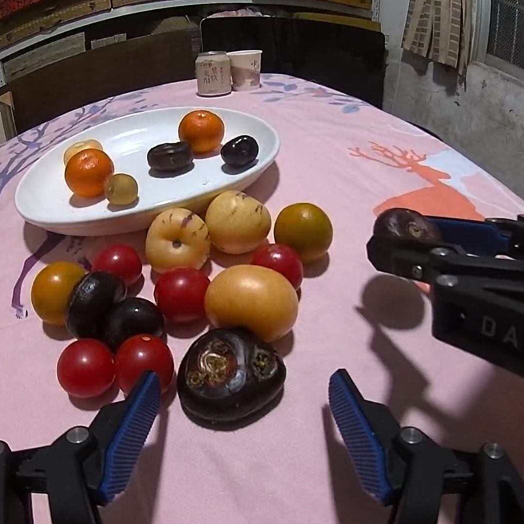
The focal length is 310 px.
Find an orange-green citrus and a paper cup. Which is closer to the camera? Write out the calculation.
Orange-green citrus: pixel (303, 232), depth ≈ 17.0 cm
Paper cup: pixel (245, 68), depth ≈ 45.9 cm
Compare the depths: 17.0 < 45.9
Answer: orange-green citrus
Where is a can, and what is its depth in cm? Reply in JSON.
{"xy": [213, 72], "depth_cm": 44.0}
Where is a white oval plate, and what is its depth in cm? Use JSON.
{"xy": [48, 204], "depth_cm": 23.2}
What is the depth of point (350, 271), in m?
0.19
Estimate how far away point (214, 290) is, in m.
0.14
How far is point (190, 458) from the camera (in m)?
0.12
